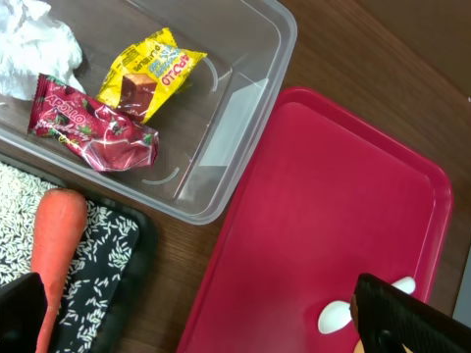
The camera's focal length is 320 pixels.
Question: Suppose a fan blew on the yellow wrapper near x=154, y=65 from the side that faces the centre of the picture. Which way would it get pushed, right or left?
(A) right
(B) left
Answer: B

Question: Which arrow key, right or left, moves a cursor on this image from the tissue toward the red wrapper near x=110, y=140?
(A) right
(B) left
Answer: A

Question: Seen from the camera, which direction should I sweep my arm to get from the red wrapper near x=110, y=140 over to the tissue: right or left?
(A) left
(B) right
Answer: A

